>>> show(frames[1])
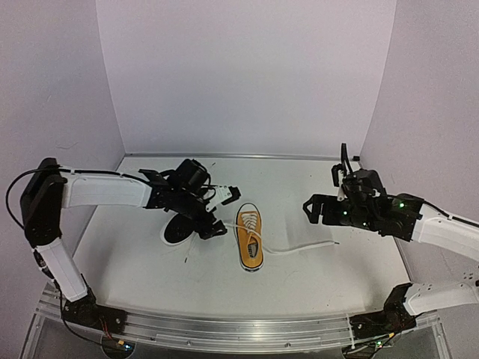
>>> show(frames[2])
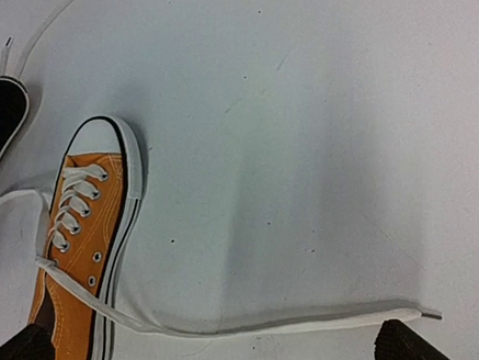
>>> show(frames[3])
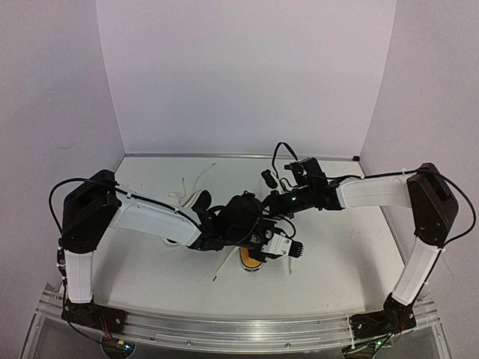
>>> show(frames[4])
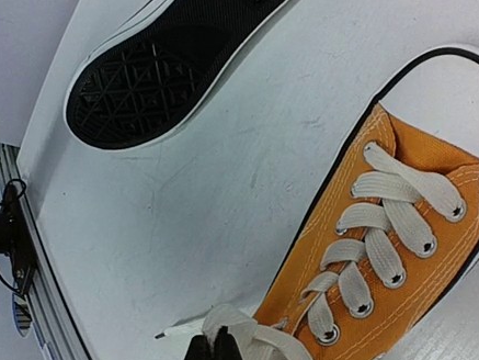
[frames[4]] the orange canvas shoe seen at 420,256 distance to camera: 13 centimetres
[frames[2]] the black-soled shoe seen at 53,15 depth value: 48 centimetres
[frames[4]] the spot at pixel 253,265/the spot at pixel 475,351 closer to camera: the spot at pixel 475,351
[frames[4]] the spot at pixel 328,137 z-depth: 22 centimetres
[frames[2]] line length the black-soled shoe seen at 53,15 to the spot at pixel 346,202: 48 centimetres
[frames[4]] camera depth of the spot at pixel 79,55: 48 centimetres
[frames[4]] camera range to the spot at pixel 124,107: 28 centimetres
